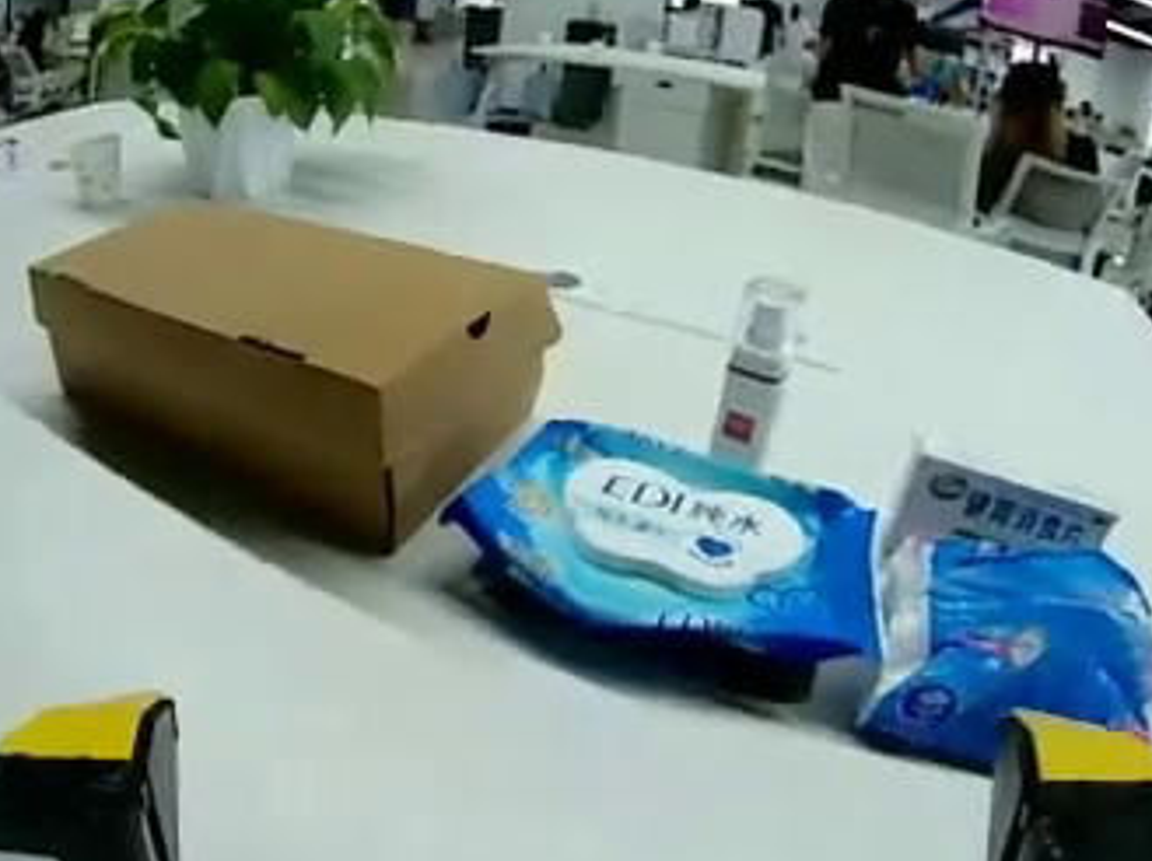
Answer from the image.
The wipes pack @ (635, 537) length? around 17.6 centimeters
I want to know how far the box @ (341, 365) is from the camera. around 29.4 centimeters
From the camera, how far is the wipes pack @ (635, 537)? around 30.4 centimeters
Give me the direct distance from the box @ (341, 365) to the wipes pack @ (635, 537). around 14.1 centimeters
